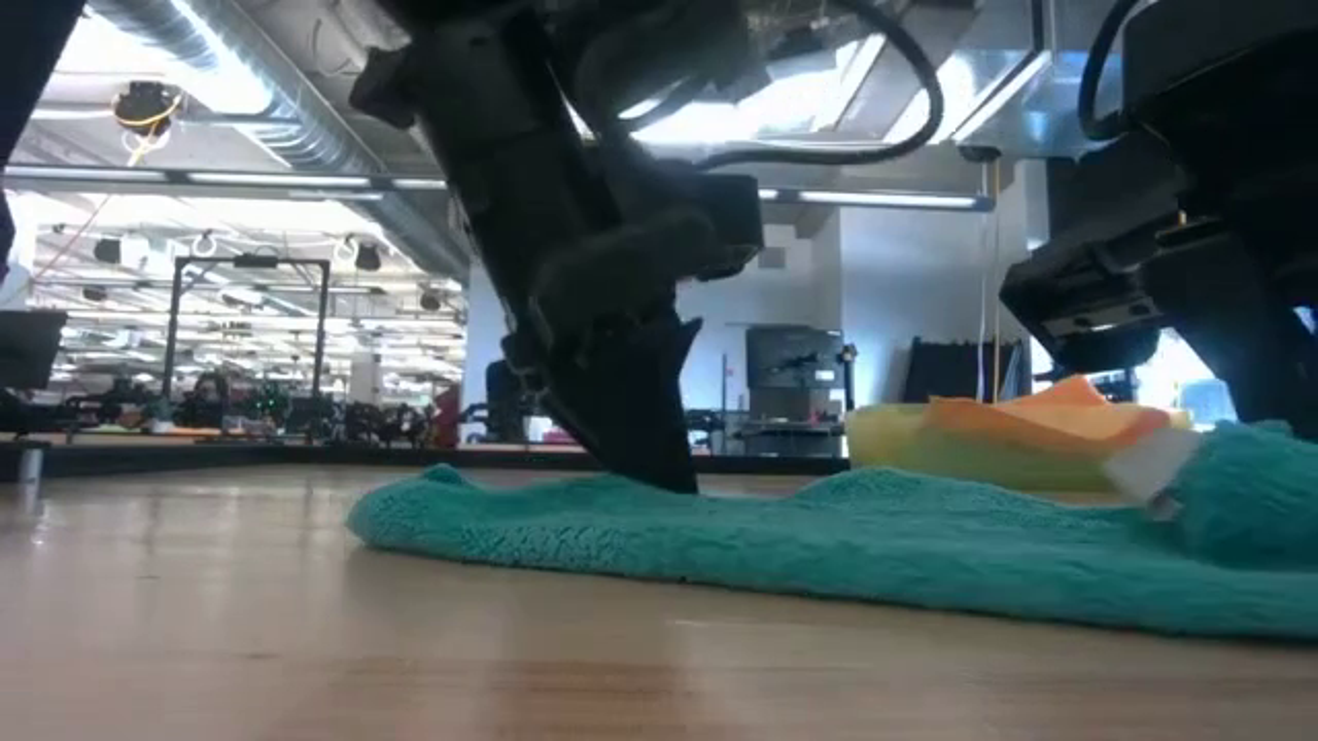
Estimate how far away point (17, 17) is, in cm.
35.5
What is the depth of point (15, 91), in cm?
36.9
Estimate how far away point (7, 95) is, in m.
0.366
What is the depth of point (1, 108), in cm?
36.7
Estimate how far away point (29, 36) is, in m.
0.362
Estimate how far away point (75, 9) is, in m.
0.373
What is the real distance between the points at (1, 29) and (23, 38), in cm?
1.0
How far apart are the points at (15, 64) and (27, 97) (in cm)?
1.8
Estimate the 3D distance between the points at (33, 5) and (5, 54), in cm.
3.0
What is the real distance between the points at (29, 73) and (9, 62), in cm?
1.0
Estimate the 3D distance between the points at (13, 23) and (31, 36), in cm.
0.9
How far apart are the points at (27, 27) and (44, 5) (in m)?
0.015
